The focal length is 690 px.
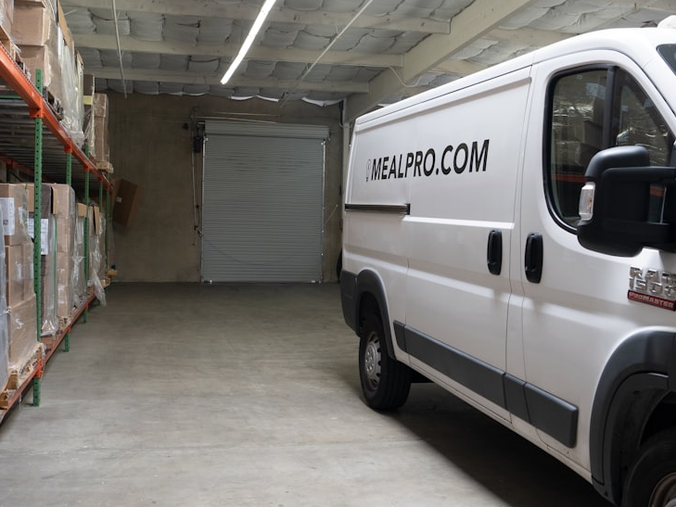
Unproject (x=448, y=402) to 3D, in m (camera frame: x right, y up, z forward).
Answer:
(0.87, -1.19, 5.54)

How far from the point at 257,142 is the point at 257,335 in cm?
779

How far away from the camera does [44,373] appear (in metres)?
6.15

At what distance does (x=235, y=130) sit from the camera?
1532 cm

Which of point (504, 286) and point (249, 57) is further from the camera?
point (249, 57)

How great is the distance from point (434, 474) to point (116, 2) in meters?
7.32

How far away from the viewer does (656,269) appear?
232cm

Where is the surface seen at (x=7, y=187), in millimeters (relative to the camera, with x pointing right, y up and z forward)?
(-2070, 413, 4267)

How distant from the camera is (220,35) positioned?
10.7 m

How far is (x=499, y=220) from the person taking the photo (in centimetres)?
333

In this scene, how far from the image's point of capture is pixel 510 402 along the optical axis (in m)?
3.22

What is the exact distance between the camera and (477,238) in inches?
138

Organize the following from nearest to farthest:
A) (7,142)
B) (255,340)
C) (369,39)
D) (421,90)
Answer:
(7,142)
(255,340)
(369,39)
(421,90)

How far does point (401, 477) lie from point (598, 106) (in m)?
2.21

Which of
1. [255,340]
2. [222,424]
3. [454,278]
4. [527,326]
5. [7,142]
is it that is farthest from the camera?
[255,340]

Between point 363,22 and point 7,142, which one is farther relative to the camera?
point 363,22

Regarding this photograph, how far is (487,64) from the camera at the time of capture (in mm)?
12100

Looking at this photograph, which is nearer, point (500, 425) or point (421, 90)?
point (500, 425)

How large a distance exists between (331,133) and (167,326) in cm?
820

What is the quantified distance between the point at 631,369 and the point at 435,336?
1.68 meters

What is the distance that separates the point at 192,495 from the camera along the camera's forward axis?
3499 mm

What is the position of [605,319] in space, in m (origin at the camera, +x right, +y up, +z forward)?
(0.98, -0.24, 2.58)

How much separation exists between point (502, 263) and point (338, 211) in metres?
12.9
